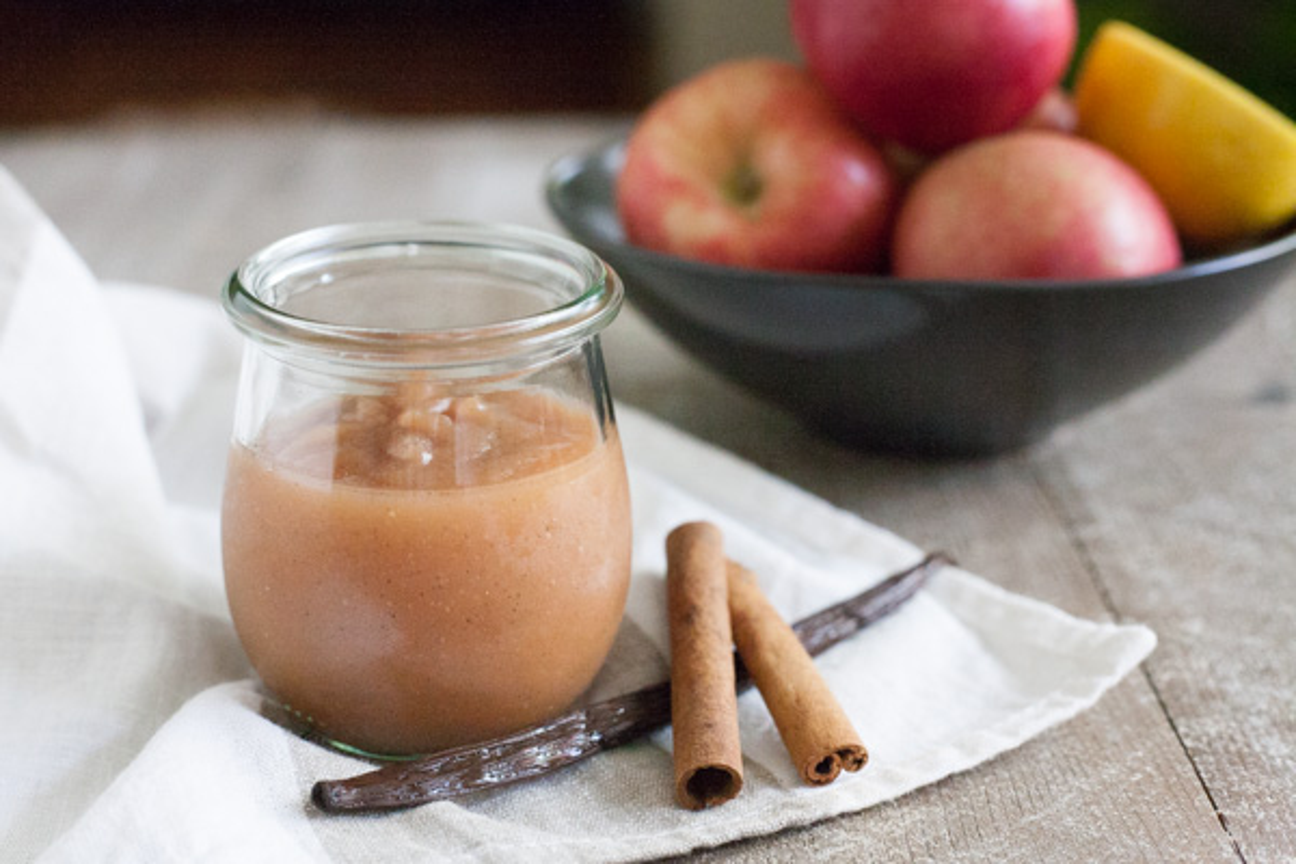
the depth at the spot at (867,143)?
=> 0.52 m
Tell me the distance from the viewpoint to the red apple at (1031,214).
=> 0.48 m
From this vantage point, how far off is the jar rim?
=> 0.36 m
How far into the scene is the rolled cinnamon bark at (700,668), counting from the camera?
=> 0.39 m
the depth at the clear glass jar at (426,478)?
=> 0.37 m
How much distance separates the camera from the vanilla bean?
=> 0.38 m
Compared with the spot at (569,528), is the spot at (135,322) farther from the camera? (yes/no)
=> Yes
What's the distance to the spot at (1130,206) from the camera position?
=> 0.49 m
